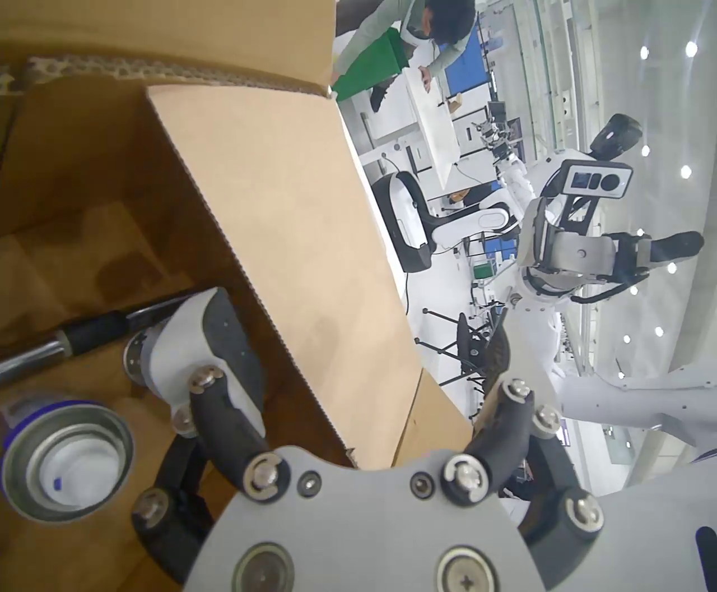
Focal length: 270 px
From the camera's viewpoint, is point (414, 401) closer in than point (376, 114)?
Yep
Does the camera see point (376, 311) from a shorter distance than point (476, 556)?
Nope
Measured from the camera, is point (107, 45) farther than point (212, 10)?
Nope
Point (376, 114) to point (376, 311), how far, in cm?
Approx. 256.0 cm
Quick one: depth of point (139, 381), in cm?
Approx. 18.9 cm
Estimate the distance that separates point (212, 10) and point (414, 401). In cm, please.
Approx. 25.1 cm
